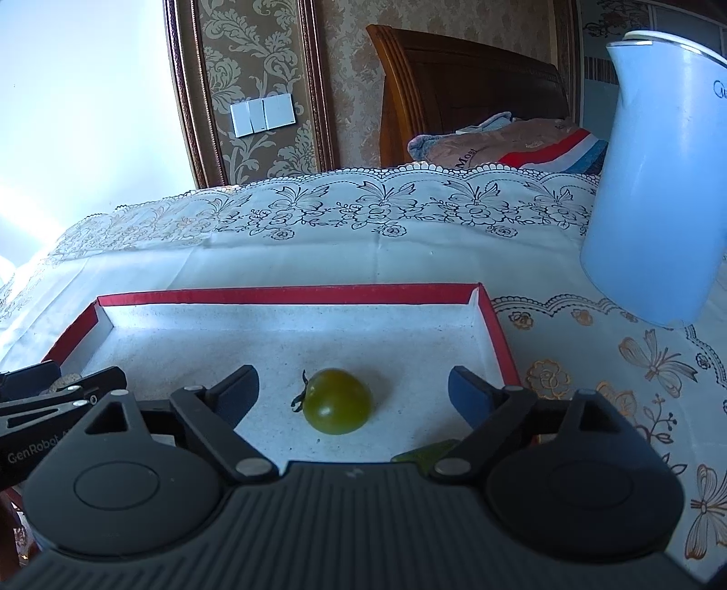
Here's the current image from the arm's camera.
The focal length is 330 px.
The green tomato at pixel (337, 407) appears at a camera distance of 15.0 centimetres.
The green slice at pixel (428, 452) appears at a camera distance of 12.1 centimetres.
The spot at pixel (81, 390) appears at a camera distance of 12.3 centimetres.
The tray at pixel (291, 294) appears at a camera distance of 22.1 centimetres.
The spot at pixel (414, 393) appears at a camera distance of 18.0 centimetres.
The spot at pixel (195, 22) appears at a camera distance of 53.9 centimetres.
